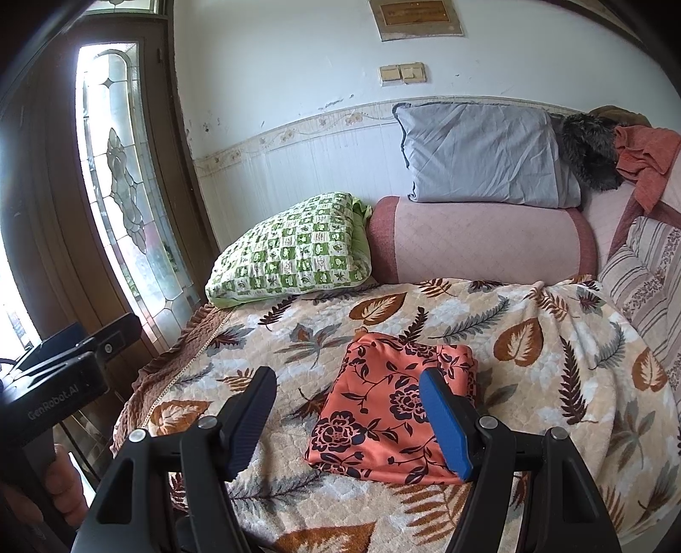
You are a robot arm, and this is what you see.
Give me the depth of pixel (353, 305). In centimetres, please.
The camera is 68.3 centimetres from pixel (353, 305).
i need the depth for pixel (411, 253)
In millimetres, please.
743 millimetres, roughly.
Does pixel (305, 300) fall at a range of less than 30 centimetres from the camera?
No
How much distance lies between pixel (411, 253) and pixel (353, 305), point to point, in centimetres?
About 23.6 centimetres apart.
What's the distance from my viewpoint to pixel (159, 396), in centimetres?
Approximately 46.4 centimetres.
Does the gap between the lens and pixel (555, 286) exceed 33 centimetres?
Yes
